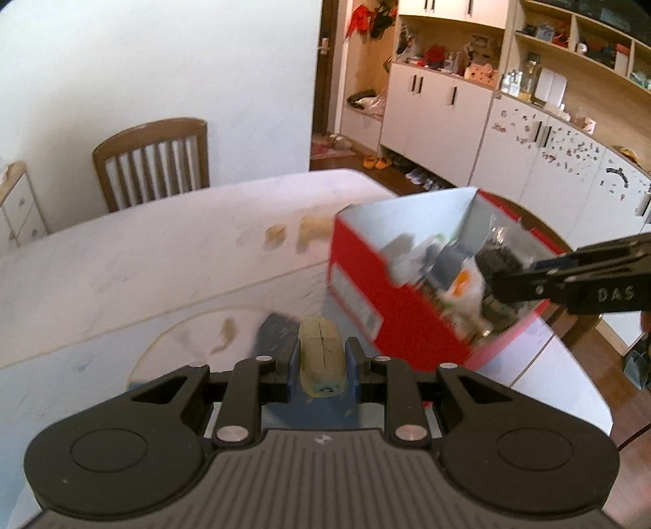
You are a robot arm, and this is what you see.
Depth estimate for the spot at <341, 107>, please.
~289.1 centimeters

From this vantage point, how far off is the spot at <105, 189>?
~89.2 centimeters

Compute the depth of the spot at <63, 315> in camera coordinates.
~30.9 centimeters

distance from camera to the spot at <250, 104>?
~112.2 centimeters

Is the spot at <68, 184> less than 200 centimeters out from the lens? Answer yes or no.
Yes

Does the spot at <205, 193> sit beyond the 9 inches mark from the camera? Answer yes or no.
Yes

